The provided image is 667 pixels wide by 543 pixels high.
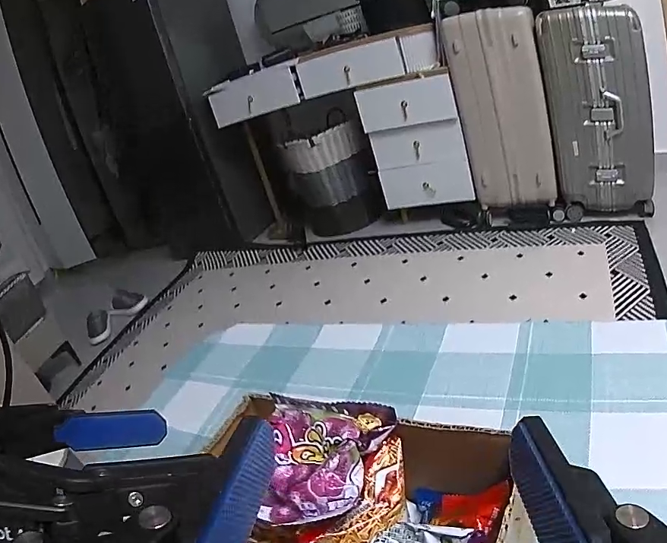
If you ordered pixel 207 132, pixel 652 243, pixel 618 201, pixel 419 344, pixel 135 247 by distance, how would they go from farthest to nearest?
pixel 135 247, pixel 207 132, pixel 618 201, pixel 652 243, pixel 419 344

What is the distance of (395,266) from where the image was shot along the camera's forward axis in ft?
5.374

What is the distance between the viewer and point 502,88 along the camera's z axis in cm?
145.1

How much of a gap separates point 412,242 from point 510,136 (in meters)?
0.549

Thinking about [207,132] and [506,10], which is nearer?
[506,10]

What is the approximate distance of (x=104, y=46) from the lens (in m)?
1.958

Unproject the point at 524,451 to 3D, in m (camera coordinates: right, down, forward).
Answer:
(0.045, 0.042, 0.098)

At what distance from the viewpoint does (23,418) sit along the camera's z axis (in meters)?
0.121

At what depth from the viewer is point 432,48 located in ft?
4.974

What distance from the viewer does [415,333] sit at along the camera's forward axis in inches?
19.53

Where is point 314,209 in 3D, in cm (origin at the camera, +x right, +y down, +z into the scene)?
(-8.6, -27.0, 203.2)

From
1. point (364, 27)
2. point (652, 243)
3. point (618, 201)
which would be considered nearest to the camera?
point (652, 243)

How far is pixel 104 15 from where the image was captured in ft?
6.082

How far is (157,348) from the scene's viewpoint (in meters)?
1.701

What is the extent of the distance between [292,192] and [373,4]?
96.9 centimetres

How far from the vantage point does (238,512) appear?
0.089m

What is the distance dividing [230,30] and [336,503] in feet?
7.971

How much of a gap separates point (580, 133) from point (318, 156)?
101.4 centimetres

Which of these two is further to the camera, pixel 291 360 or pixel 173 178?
pixel 173 178

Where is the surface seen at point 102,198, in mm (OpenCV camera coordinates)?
(-1455, -476, 2649)

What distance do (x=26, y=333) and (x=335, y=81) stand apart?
60.68 inches

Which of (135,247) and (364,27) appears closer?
(364,27)

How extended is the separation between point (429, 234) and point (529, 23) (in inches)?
35.00
